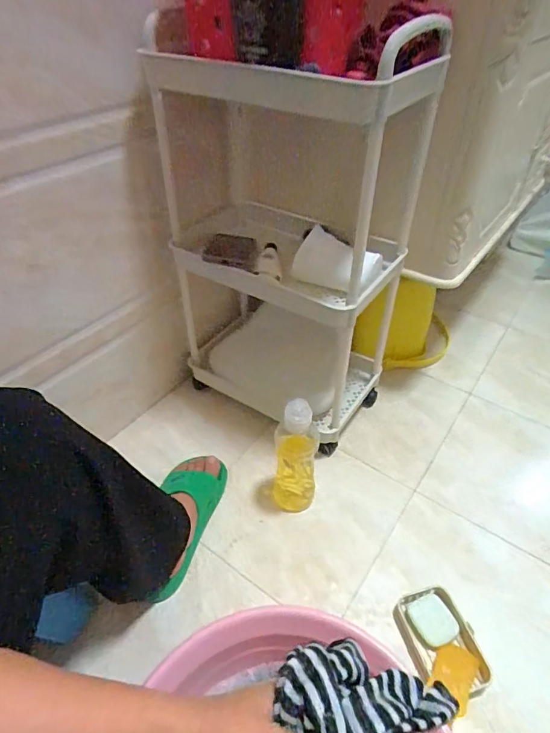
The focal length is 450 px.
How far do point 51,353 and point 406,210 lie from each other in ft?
1.98

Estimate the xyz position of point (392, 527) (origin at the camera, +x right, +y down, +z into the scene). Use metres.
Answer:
(0.198, 0.271, 0.761)

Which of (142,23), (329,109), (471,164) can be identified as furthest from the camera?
(471,164)

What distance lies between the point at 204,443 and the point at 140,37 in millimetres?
644

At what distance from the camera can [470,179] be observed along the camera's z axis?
0.67 meters

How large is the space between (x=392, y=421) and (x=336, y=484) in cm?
19.0

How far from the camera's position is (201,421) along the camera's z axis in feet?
2.98

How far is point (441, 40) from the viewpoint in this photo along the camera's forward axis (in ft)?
1.72

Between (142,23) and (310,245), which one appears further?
(310,245)

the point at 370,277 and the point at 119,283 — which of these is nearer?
the point at 370,277

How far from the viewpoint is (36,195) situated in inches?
22.79

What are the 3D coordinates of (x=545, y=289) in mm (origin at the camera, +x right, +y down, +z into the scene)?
(734, -210, 1224)

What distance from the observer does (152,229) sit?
74.7 centimetres

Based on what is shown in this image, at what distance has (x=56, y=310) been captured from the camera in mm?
683

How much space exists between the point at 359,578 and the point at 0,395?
22.74 inches

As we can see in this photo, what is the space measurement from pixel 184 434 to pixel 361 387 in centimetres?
37.7

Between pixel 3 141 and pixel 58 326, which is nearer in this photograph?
pixel 3 141

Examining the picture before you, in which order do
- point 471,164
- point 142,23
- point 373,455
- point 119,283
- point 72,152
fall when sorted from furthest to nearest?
point 373,455, point 119,283, point 471,164, point 72,152, point 142,23

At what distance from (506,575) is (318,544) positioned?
0.29m

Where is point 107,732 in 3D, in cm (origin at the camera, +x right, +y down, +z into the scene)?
(-10.5, 23.0, 28.4)

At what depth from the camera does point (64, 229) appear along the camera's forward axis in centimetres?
62.9

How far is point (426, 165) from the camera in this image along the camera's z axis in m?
0.66

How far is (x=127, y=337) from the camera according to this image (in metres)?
0.82
